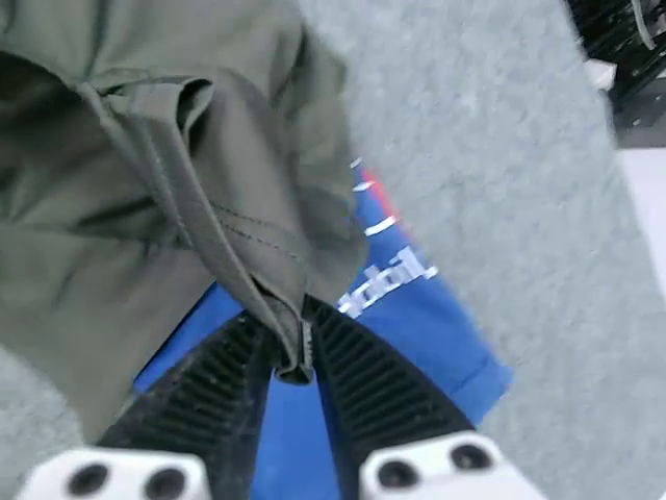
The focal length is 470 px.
The range from the camera to the blue shirt at x=417, y=311 is 26.8 cm.
Of point x=31, y=435 and point x=505, y=32, the one nearer the lens is point x=31, y=435.
The z-distance from the camera to point x=518, y=93 is 33.4 cm.
Looking through the camera, point x=534, y=361 is about 38.5 cm away.
Measured in 3D, the distance from point x=518, y=93 to the blue shirt at x=417, y=311 is 18.0 cm.
Point x=31, y=435 lies at a distance from point x=35, y=441 of about 0.4 cm.
